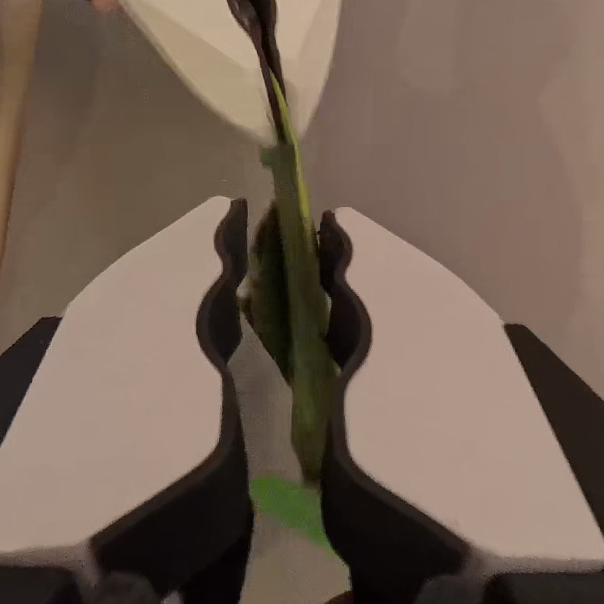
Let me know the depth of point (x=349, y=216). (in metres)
0.119

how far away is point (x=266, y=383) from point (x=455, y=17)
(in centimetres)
17.0

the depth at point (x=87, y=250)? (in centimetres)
27.8

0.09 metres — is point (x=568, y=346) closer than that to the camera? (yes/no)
no

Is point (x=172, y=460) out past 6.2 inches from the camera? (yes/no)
no

